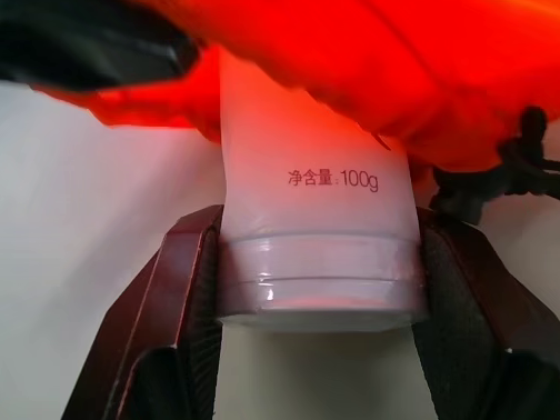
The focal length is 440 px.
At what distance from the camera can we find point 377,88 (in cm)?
6.3

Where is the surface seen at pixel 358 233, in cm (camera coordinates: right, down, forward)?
(1.3, 0.4, 7.5)

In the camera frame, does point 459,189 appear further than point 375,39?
Yes

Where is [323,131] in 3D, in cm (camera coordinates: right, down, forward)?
(0.8, -1.5, 8.1)

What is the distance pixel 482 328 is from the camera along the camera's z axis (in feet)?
0.20

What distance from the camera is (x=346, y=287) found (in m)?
0.07

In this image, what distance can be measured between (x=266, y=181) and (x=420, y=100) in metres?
0.03

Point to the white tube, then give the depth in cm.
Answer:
(307,220), 7.5 cm

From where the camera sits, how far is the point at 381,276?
7.4 centimetres

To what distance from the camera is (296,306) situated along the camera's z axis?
0.231 feet

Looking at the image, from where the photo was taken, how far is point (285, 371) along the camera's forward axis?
0.09 metres

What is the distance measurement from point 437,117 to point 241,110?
0.04m

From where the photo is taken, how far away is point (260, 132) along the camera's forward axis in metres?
0.08

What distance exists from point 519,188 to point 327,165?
1.54 inches

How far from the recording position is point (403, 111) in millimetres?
67

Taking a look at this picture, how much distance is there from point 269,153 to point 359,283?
0.093ft

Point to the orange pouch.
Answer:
[385, 31]
